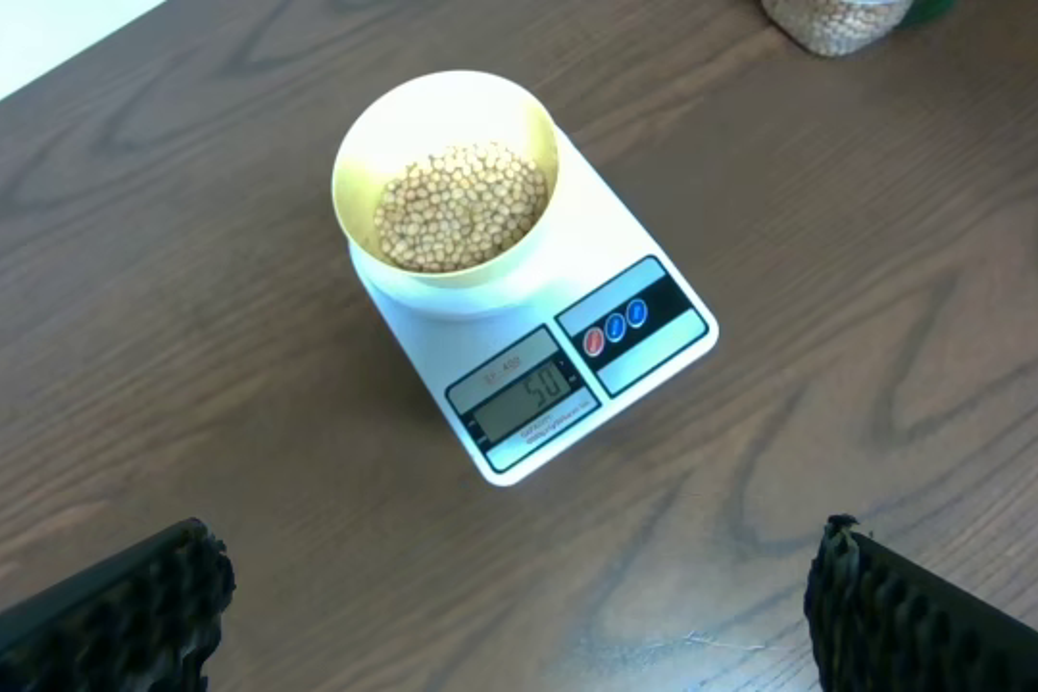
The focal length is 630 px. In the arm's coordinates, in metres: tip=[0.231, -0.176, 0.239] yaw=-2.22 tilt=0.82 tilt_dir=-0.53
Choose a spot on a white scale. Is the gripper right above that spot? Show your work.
White scale: pixel (539, 368)
Going straight down, the gripper lands at: (577, 577)
Gap right in the image ~ -0.018 m
Gap up in the image ~ 0.107 m
Image right, in the arm's axes = (cos(yaw), sin(yaw)) = (cos(-2.22), sin(-2.22)) = (-0.605, -0.797)
Image up, in the arm's axes = (-sin(yaw), cos(yaw)) = (0.797, -0.605)
Move = gap right * image right + gap up * image up = -0.018 * (-0.605, -0.797) + 0.107 * (0.797, -0.605) = (0.096, -0.050) m
Target = tip + move = (0.231, -0.176) + (0.096, -0.050) = (0.327, -0.226) m
Length of the move = sqrt(0.096**2 + (-0.050)**2) = 0.108 m
Lined up (within 0.02 m)? 0.108 >= 0.02, so no
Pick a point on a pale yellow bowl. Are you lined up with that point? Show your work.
Pale yellow bowl: pixel (448, 108)
Going straight down, the gripper lands at: (577, 577)
Gap right in the image ~ -0.063 m
Gap up in the image ~ 0.241 m
Image right, in the arm's axes = (cos(yaw), sin(yaw)) = (cos(-2.22), sin(-2.22)) = (-0.605, -0.797)
Image up, in the arm's axes = (-sin(yaw), cos(yaw)) = (0.797, -0.605)
Move = gap right * image right + gap up * image up = -0.063 * (-0.605, -0.797) + 0.241 * (0.797, -0.605) = (0.230, -0.096) m
Target = tip + move = (0.231, -0.176) + (0.230, -0.096) = (0.461, -0.272) m
Length of the move = sqrt(0.230**2 + (-0.096)**2) = 0.249 m
Lined up (within 0.02 m)? 0.249 >= 0.02, so no
